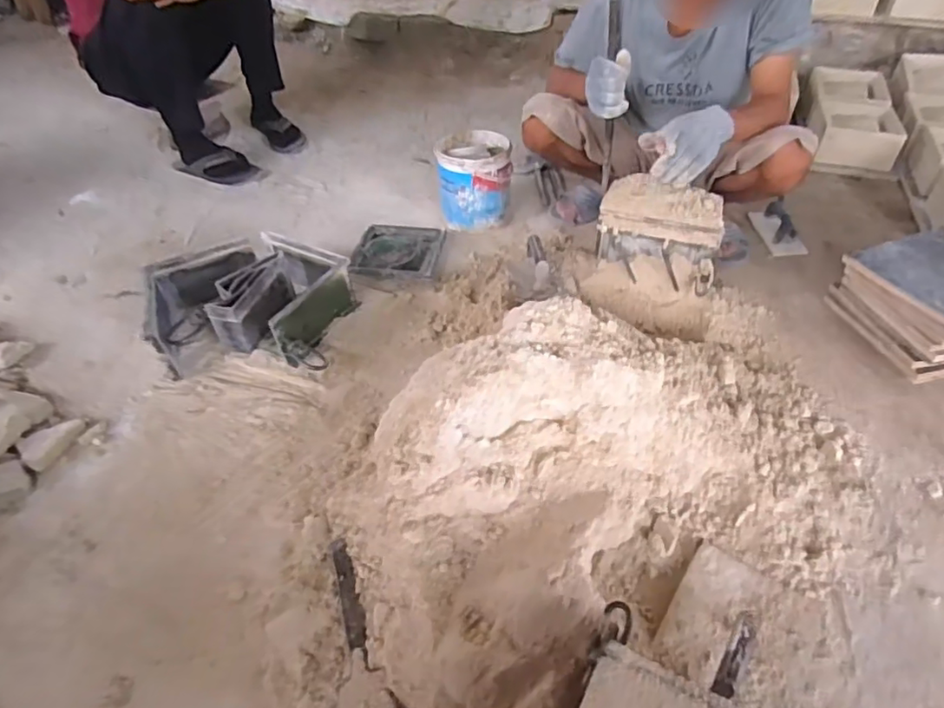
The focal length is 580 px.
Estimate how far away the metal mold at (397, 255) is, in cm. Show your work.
Endpoints: (353, 249), (440, 255)
True span ≈ 19.3 cm
Span in pixels = √((440 − 353)² + (255 − 249)²) = 87 px
Depth = focal length × true span / span in pixels = 580 × 19.3 / 87 = 128.7 cm
